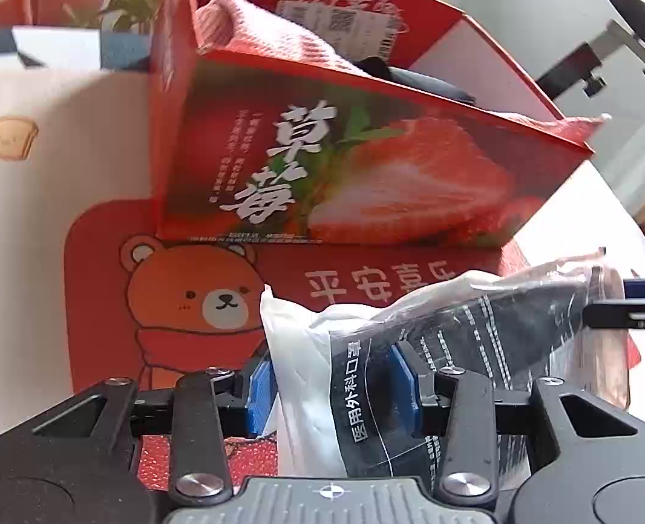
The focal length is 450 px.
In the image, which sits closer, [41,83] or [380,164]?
[380,164]

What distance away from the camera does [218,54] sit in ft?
0.553

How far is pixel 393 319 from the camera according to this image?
174mm

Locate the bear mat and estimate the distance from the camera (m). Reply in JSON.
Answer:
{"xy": [195, 296], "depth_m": 0.251}

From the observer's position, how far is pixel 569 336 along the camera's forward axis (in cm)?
23.3

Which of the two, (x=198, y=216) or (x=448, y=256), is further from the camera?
(x=448, y=256)

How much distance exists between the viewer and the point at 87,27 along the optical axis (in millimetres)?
602

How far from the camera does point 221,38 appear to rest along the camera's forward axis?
0.209 meters

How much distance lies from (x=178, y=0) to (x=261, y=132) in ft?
0.371

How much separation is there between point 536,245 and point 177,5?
1.299 feet

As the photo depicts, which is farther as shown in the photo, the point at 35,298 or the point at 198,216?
the point at 198,216

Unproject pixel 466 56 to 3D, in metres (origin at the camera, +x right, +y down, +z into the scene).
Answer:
(0.147, -0.209, 0.413)

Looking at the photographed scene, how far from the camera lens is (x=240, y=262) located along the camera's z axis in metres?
0.277

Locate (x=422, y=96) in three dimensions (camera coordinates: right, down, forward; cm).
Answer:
(5.1, -8.5, 21.8)

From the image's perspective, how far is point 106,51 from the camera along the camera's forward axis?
0.354 m

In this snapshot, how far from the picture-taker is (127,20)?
2.145ft

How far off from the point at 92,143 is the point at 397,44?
320 millimetres

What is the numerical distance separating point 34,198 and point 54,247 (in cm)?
4.1
